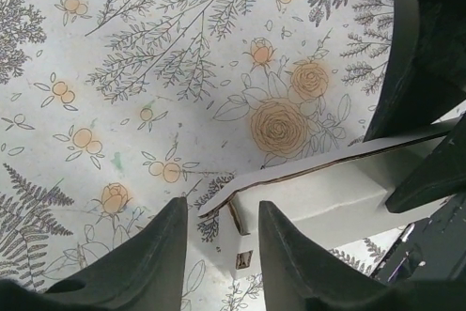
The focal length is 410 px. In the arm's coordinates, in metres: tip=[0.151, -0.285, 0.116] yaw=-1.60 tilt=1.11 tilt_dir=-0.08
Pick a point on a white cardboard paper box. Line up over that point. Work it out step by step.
White cardboard paper box: at (330, 190)
Going straight down, the gripper lands at: (218, 215)
Offset right in the picture ≈ 0.048 m
Offset up in the picture ≈ 0.009 m
Picture right, in the arm's axes = (cos(yaw), sin(yaw)) = (cos(-1.60), sin(-1.60)) = (-0.029, -1.000)
Picture up, in the arm's axes = (-sin(yaw), cos(yaw)) = (1.000, -0.029)
Move = offset right · picture right + offset up · picture up = 0.048 · (-0.029, -1.000) + 0.009 · (1.000, -0.029) = (0.008, -0.048) m
New position = tip + move = (0.151, -0.285) + (0.008, -0.048) = (0.159, -0.333) m
Length of the move = √(0.008² + (-0.048)²) = 0.049 m
Lined up before moving (within 0.02 m)? 0.049 ≥ 0.02, so no
